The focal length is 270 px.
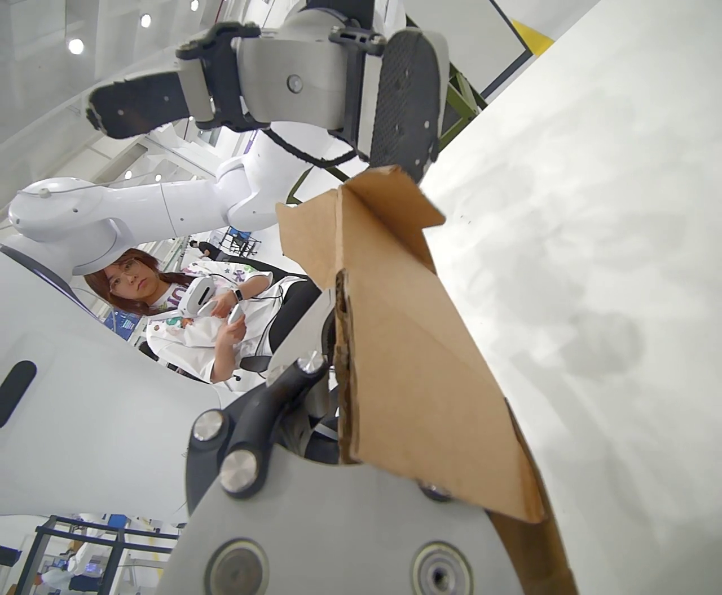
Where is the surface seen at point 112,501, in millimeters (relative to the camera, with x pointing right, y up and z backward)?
(-319, -290, -313)

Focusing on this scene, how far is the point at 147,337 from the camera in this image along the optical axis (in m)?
0.886

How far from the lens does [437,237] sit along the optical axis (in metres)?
0.410

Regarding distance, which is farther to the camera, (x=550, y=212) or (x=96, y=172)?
(x=96, y=172)

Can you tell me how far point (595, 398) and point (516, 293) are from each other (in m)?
0.115

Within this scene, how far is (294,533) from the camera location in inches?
1.90

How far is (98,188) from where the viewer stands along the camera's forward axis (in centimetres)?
36.9

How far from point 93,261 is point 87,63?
566.4cm

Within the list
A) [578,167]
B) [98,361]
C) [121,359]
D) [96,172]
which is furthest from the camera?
[96,172]

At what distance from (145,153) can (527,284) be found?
6.333 m

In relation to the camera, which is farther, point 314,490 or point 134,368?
point 134,368

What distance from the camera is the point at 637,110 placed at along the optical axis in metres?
0.223

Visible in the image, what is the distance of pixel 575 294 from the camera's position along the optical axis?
8.84 inches

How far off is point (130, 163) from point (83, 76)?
1381 mm

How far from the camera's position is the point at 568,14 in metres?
1.053

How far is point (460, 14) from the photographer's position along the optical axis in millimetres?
1019

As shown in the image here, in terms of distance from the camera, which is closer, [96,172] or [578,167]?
[578,167]

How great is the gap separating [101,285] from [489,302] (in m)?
1.064

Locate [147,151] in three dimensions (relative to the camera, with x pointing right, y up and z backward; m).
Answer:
(-3.752, 2.355, -4.649)

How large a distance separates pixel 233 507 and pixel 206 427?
0.024 metres

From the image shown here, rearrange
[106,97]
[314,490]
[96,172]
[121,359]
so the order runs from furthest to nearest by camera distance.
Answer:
[96,172] > [121,359] > [106,97] > [314,490]

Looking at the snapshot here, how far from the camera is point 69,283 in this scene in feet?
1.198

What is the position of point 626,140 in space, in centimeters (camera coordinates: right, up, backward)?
(25.2, 13.0, -22.5)
